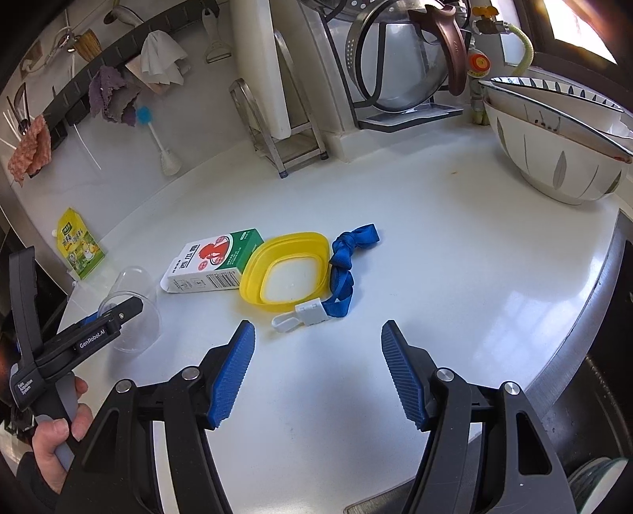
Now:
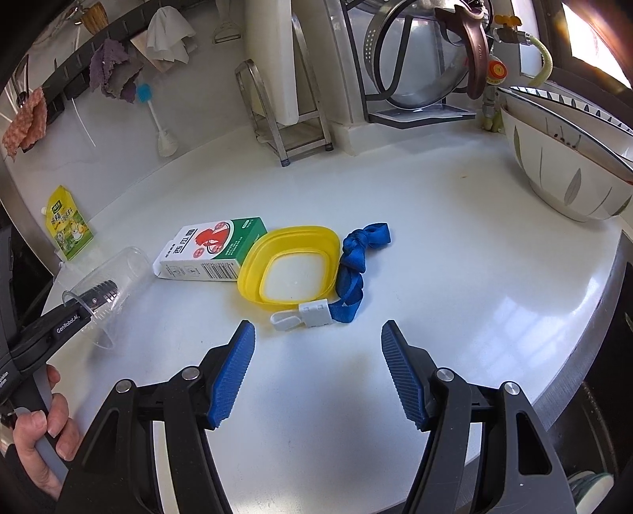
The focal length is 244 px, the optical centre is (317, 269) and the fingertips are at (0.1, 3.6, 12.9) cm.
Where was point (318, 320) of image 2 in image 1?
[315, 318]
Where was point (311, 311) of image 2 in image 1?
[307, 310]
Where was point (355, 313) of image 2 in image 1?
[348, 307]
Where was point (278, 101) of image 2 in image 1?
[270, 115]
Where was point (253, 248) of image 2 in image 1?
[252, 256]
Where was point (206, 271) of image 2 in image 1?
[211, 281]
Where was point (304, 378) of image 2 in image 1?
[305, 373]
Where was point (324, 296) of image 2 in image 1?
[317, 294]
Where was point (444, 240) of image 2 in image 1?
[434, 236]
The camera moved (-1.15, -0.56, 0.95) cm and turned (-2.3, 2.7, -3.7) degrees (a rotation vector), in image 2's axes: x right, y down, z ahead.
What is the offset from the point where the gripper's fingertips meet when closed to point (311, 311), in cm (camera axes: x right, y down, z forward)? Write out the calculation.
Match in image 1: (307, 310)
Lens distortion: small
Without the rotation = (307, 310) rotated by (2.3, -2.7, 3.7) degrees = (293, 299)
Parallax in x = 293 - 311 = -18 px
Pixels from centre = 293 - 317 = -24 px
Depth = (focal length * move right - pixels from centre * move ahead) / parallax = (244 * (-1.15) - (-24) * 0.95) / (-18) = (-280.6 - (-22.8)) / (-18) = -257.8 / (-18) = 14.3 cm
Right of the camera = (x - centre x) * depth / focal length = (311 - 317) * 14.3 / 244 = -0.4 cm
Down from the camera = (y - centre y) * depth / focal length = (311 - 269) * 14.3 / 244 = 2.5 cm
Offset = (right, down, depth) - fingertips = (-0.4, 2.5, 14.3) - (0.1, 3.6, 12.9) = (-0.5, -1.1, 1.4) cm
Between the fingers? no
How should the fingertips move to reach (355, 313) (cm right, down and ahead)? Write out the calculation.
Match in image 1: (348, 307)
Lens distortion: small
Without the rotation = (348, 307) rotated by (2.3, -2.7, 3.7) degrees = (334, 298)
Parallax in x = 334 - 355 = -21 px
Pixels from centre = 334 - 317 = 17 px
Depth = (focal length * move right - pixels from centre * move ahead) / parallax = (244 * (-1.15) - 17 * 0.95) / (-21) = (-280.6 - 16.15) / (-21) = -296.75 / (-21) = 14.1 cm
Right of the camera = (x - centre x) * depth / focal length = (355 - 317) * 14.1 / 244 = 2.2 cm
Down from the camera = (y - centre y) * depth / focal length = (313 - 269) * 14.1 / 244 = 2.5 cm
Offset = (right, down, depth) - fingertips = (2.2, 2.5, 14.1) - (0.1, 3.6, 12.9) = (2.1, -1.1, 1.2) cm
Between the fingers? maybe
